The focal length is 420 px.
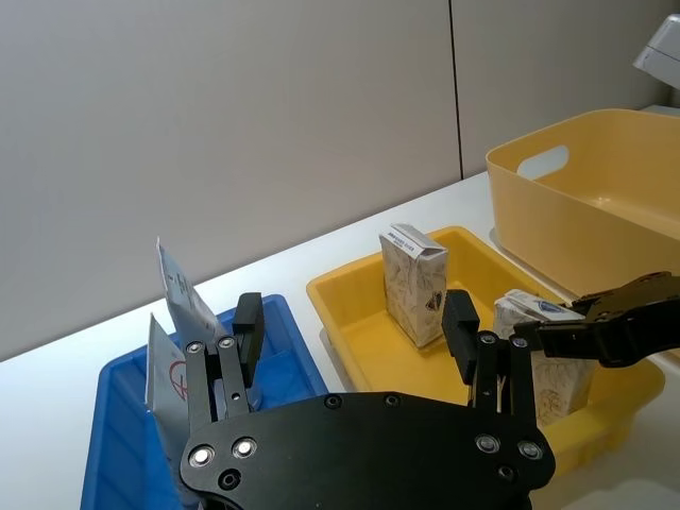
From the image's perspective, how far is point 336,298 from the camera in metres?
0.451

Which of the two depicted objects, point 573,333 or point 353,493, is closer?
point 353,493

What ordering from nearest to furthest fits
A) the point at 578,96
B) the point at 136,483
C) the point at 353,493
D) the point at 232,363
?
the point at 353,493
the point at 232,363
the point at 136,483
the point at 578,96

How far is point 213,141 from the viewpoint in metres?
0.509

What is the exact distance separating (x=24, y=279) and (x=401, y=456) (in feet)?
1.732

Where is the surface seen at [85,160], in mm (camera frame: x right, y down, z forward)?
(-278, -105, 454)

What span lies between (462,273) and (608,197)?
24.6cm

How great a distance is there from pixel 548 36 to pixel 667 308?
64.9cm

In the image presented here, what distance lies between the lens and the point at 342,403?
12.5 centimetres

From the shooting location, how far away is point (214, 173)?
0.526 meters

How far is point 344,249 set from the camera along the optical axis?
0.618 m

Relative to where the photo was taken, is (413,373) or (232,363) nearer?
(232,363)

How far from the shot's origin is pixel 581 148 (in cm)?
53.3

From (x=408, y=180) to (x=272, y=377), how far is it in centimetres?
39.2

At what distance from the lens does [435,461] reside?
0.352ft

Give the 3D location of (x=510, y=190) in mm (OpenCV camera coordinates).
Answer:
(188, -72, 457)

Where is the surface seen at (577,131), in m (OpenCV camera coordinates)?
(0.301, -0.158, 0.522)

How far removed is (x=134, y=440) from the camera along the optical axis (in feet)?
1.263

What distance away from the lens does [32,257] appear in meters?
0.471

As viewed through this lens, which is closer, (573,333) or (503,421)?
(503,421)

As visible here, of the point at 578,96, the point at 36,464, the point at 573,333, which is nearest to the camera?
the point at 573,333

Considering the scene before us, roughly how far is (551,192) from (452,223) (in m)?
0.232

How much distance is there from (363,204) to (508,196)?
9.59 inches
